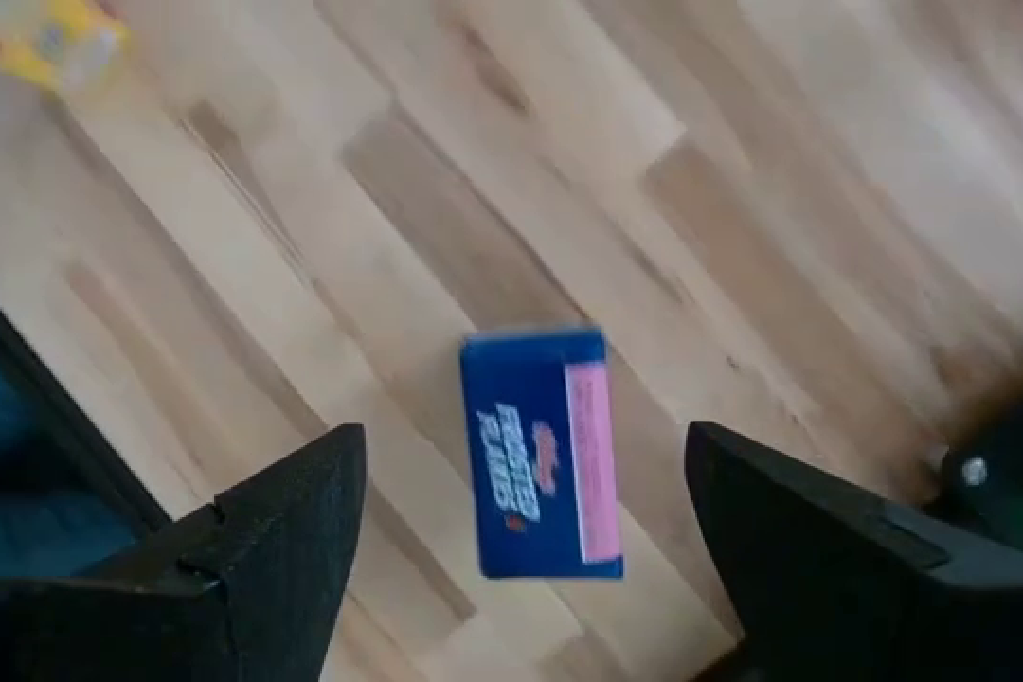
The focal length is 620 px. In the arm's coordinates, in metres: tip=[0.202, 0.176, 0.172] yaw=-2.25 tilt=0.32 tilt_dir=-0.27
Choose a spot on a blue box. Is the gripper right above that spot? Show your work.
Blue box: at (546, 455)
Where the gripper would land: (544, 395)
Offset right in the image ≈ 0.001 m
Offset up in the image ≈ -0.017 m
Image right, in the arm's axes = (cos(yaw), sin(yaw)) = (cos(-2.25), sin(-2.25)) = (-0.628, -0.778)
Image up, in the arm's axes = (-sin(yaw), cos(yaw)) = (0.778, -0.628)
Move = offset right × image right + offset up × image up = 0.001 × (-0.628, -0.778) + (-0.017) × (0.778, -0.628) = (-0.014, 0.010) m
Target = tip + move = (0.202, 0.176) + (-0.014, 0.010) = (0.188, 0.186) m
Length of the move = √((-0.014)² + 0.010²) = 0.017 m
Lined up (within 0.02 m)? 0.017 < 0.02, so yes
